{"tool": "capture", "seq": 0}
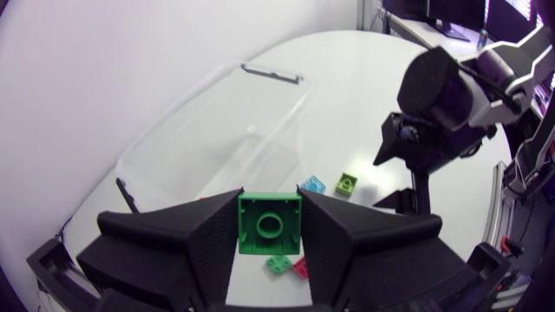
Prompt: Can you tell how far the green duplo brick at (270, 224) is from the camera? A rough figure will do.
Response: 10 centimetres

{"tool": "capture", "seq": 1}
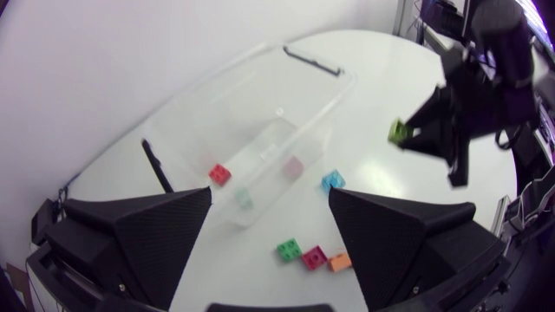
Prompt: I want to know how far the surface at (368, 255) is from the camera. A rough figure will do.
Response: 6 centimetres

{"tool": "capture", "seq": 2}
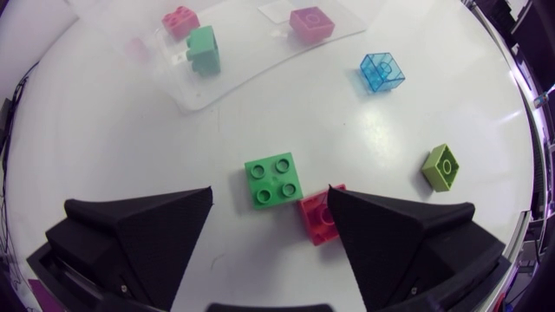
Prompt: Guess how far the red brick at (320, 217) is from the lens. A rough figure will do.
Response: 11 centimetres

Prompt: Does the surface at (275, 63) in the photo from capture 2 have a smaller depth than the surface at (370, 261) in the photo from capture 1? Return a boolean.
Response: false

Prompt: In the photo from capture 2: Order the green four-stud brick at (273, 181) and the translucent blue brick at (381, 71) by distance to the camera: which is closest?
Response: the green four-stud brick

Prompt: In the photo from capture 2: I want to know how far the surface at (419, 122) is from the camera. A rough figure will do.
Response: 16 centimetres

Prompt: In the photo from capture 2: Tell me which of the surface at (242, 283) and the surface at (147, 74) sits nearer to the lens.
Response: the surface at (242, 283)

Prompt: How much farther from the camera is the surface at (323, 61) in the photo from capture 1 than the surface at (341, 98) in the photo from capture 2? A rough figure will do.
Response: 13 centimetres

